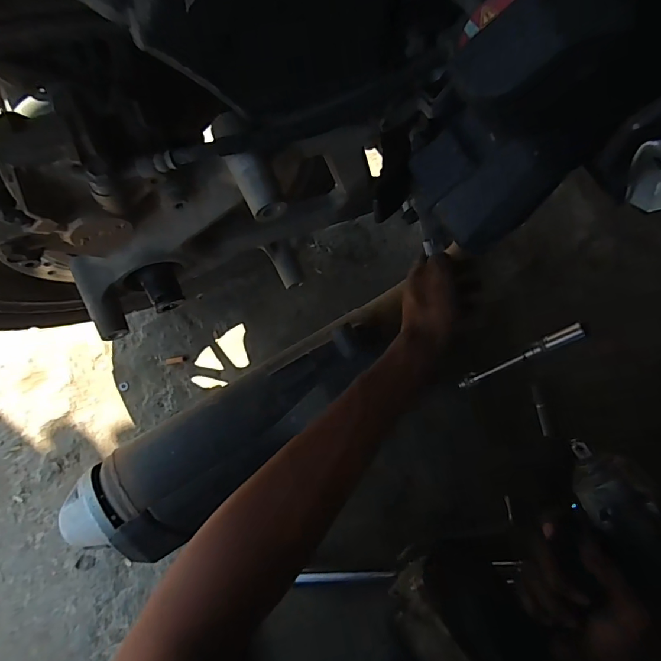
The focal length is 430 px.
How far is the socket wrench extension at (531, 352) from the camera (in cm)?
55.5
